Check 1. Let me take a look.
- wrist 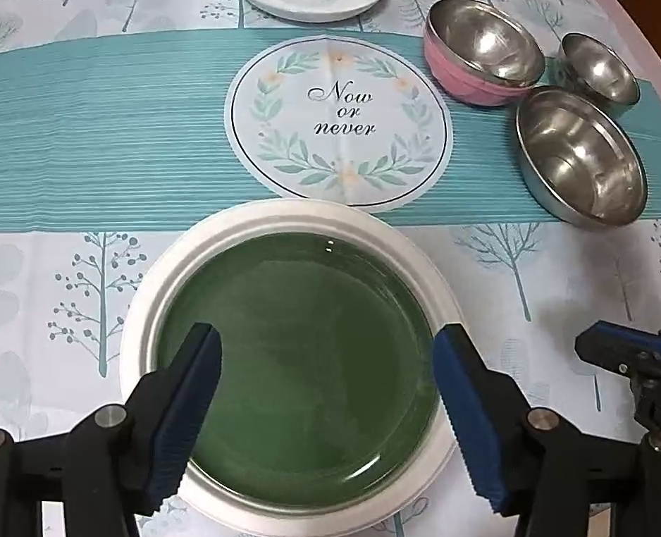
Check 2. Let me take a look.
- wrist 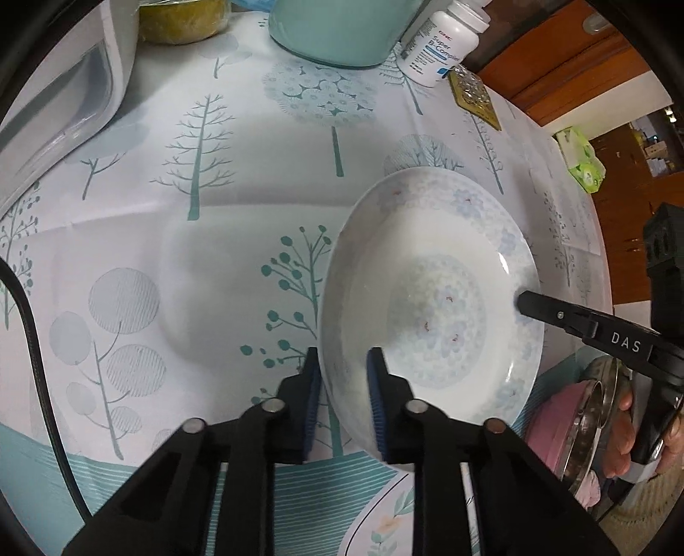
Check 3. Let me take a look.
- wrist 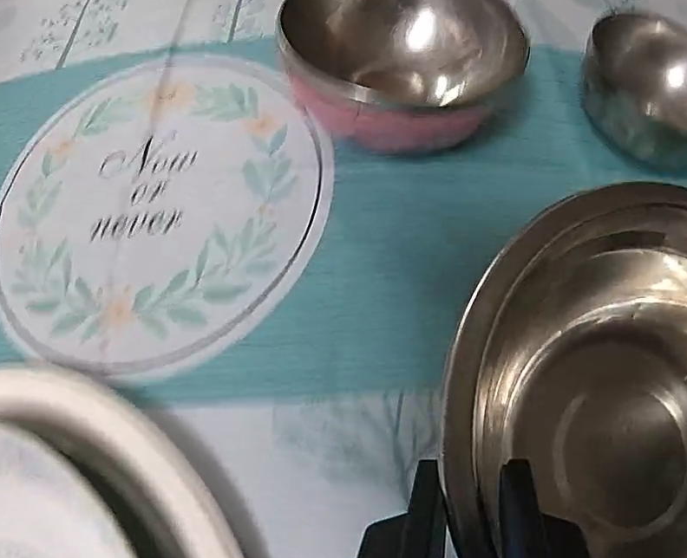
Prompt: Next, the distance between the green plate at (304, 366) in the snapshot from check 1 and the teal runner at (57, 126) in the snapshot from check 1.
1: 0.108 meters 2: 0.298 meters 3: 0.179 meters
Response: 2

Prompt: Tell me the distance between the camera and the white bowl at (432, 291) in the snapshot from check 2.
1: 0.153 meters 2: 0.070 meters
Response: 1

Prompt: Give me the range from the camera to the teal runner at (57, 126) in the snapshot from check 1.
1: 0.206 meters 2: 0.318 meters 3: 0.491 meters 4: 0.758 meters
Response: 2

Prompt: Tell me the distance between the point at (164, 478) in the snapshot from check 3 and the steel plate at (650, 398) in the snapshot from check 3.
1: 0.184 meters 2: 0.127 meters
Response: 1

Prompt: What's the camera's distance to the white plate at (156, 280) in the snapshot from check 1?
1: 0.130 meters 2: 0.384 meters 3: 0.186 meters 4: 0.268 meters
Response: 4

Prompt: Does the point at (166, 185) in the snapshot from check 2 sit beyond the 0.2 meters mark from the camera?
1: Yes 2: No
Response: 2

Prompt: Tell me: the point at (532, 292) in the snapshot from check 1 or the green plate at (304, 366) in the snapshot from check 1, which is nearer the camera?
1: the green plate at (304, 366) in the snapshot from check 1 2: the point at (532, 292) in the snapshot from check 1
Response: 1

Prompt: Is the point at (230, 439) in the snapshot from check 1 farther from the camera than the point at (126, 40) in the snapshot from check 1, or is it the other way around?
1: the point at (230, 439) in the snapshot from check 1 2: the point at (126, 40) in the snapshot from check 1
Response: 2

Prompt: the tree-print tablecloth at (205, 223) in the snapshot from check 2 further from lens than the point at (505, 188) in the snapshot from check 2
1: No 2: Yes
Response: 1

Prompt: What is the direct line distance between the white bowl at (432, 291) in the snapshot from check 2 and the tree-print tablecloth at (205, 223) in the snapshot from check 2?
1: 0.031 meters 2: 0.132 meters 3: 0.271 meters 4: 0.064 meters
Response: 2

